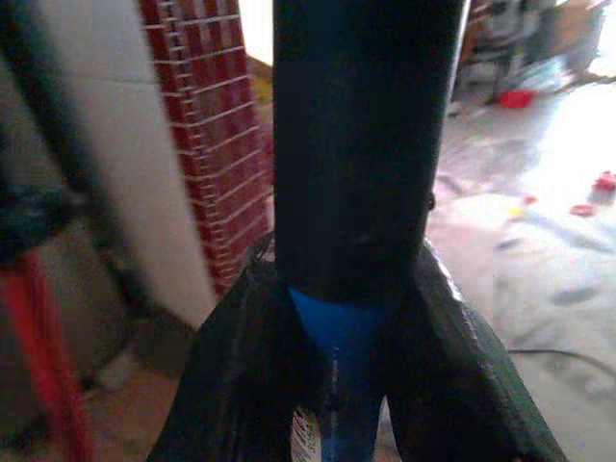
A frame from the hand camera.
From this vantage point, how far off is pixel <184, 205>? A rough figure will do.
79 cm
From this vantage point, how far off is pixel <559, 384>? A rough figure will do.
91 cm
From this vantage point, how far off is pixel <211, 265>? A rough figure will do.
82 cm
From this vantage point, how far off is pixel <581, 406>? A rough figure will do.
87 cm
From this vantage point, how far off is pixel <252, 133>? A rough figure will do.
76 cm
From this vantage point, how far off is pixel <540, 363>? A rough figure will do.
96 cm
